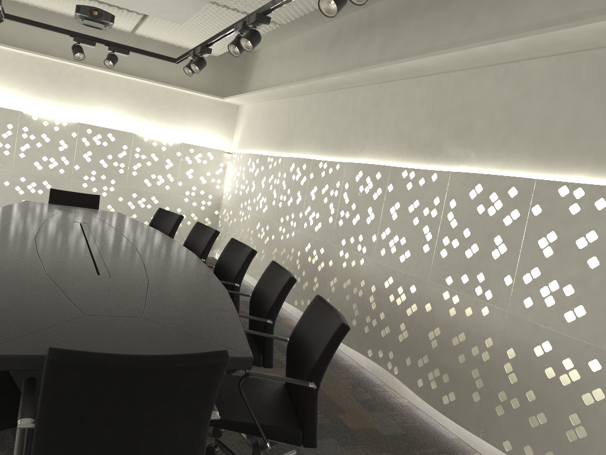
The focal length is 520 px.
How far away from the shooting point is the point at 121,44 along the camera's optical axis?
4.61 metres

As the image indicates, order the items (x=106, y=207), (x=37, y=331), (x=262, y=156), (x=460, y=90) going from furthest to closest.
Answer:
(x=106, y=207) → (x=262, y=156) → (x=460, y=90) → (x=37, y=331)

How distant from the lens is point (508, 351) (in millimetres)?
2602

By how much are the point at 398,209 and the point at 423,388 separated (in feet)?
3.68

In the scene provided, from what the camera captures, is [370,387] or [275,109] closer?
[370,387]

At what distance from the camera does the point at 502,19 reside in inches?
114

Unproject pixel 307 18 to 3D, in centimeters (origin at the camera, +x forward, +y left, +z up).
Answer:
(481, -4, 191)

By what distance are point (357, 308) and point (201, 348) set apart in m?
2.25

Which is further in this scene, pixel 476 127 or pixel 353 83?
pixel 353 83

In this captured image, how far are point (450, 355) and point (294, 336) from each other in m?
1.13

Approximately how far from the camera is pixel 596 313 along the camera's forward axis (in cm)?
214

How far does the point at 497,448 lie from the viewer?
2.52m

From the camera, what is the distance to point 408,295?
127 inches

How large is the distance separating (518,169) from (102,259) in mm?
2132

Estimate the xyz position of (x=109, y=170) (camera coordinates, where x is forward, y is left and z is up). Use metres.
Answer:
(6.16, 2.27, 0.66)

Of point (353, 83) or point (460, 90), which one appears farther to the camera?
point (353, 83)

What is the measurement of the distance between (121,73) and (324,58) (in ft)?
8.31

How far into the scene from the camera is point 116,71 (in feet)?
20.2

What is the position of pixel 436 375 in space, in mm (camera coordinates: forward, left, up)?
(3029, -770, -856)

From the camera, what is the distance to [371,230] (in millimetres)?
3671

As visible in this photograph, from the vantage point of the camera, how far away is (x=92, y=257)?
103 inches

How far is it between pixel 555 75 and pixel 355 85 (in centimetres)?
185

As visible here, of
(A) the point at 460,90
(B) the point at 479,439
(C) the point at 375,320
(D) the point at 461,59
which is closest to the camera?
(B) the point at 479,439
